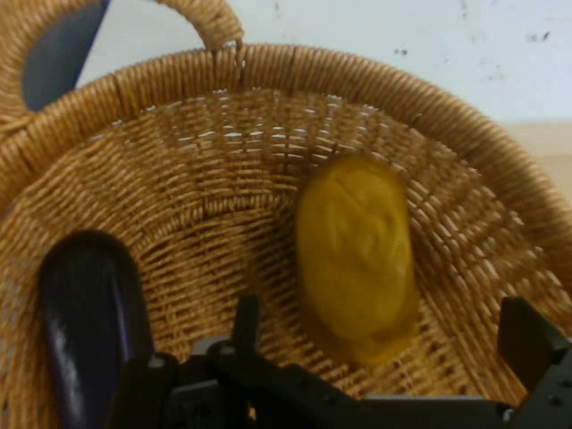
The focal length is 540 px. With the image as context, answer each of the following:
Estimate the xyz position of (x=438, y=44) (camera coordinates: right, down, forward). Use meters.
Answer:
(0.090, -0.101, 0.324)

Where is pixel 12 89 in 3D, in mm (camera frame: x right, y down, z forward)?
(-98, -45, 196)

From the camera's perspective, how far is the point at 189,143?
25.4cm

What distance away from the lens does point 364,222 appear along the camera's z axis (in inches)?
8.05

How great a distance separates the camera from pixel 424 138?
230 mm

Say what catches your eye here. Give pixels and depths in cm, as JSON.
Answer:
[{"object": "dark purple eggplant", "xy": [90, 325], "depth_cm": 21.9}, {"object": "basket wall", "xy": [267, 71], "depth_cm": 22.7}]

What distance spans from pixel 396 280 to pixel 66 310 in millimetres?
132

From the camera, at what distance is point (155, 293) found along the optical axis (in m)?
0.258

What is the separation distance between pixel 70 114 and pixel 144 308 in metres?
0.086

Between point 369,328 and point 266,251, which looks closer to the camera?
point 369,328

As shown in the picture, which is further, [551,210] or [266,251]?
[266,251]

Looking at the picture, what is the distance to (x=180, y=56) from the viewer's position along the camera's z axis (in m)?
0.220

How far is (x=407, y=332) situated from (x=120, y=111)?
149 millimetres

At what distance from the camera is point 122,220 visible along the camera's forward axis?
0.855ft

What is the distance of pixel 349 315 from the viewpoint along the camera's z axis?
0.673 feet

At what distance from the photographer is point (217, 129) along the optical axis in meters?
0.251

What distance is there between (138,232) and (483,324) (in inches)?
6.52
